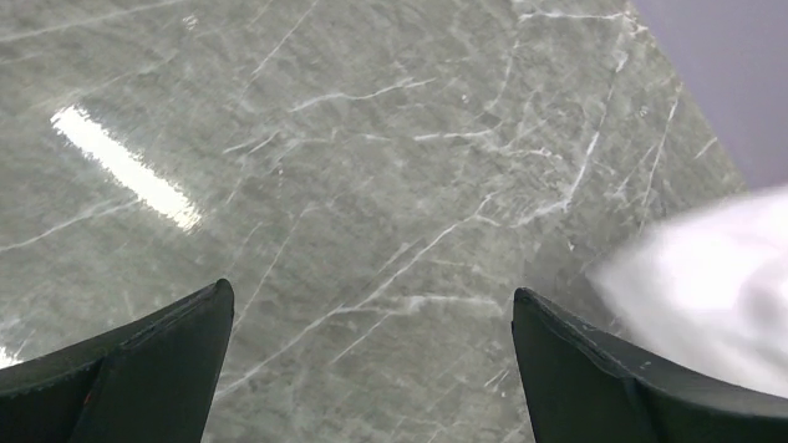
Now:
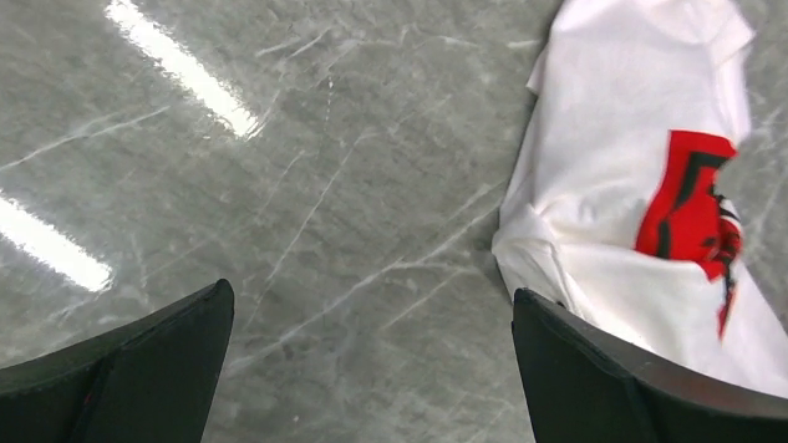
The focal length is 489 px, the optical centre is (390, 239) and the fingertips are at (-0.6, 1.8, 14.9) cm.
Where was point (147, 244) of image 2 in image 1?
[137, 299]
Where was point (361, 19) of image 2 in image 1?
[302, 124]
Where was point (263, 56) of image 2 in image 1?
[228, 153]
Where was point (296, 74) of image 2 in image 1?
[254, 165]
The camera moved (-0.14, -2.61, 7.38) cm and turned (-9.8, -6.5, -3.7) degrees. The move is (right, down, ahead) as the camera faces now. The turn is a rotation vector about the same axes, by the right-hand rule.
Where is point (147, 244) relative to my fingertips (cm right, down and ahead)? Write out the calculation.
Same point in image 1: (137, 299)
Lens distortion: small
With the camera's turn undone = (137, 299) rotated by (9.8, 6.5, 3.7) degrees = (204, 200)
Shift in x = 204 - 147 = 57 px
Pixels from centre = 204 - 390 = -186 px
Depth = (focal length * move right - pixels from centre * move ahead) / shift = (489 * (-0.14) - (-186) * 7.38) / 57 = (-68.46 - (-1372.68)) / 57 = 1304.22 / 57 = 22.9 cm
Right of the camera = (x - centre x) * depth / focal length = (147 - 390) * 22.9 / 489 = -11.4 cm
Down from the camera = (y - centre y) * depth / focal length = (244 - 239) * 22.9 / 489 = 0.2 cm
From the fingertips = (right, down, depth) - fingertips = (-11.4, 0.2, 22.9) - (-0.6, 1.8, 14.9) = (-10.8, -1.6, 8.0) cm
Would the fingertips close on that exact spot? no
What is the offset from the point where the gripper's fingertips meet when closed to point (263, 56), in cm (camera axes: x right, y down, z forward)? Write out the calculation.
Same point in image 1: (228, 153)
Lens distortion: small
With the camera's turn undone = (228, 153) rotated by (9.8, 6.5, 3.7) degrees = (290, 58)
Shift in x = 290 - 263 = 27 px
Pixels from centre = 290 - 390 = -100 px
Depth = (focal length * move right - pixels from centre * move ahead) / shift = (489 * (-0.14) - (-100) * 7.38) / 27 = (-68.46 - (-738)) / 27 = 669.54 / 27 = 24.8 cm
Right of the camera = (x - centre x) * depth / focal length = (263 - 390) * 24.8 / 489 = -6.4 cm
Down from the camera = (y - centre y) * depth / focal length = (56 - 239) * 24.8 / 489 = -9.3 cm
From the fingertips = (right, down, depth) - fingertips = (-6.4, -9.3, 24.8) - (-0.6, 1.8, 14.9) = (-5.8, -11.1, 9.9) cm
Would the fingertips close on that exact spot? no
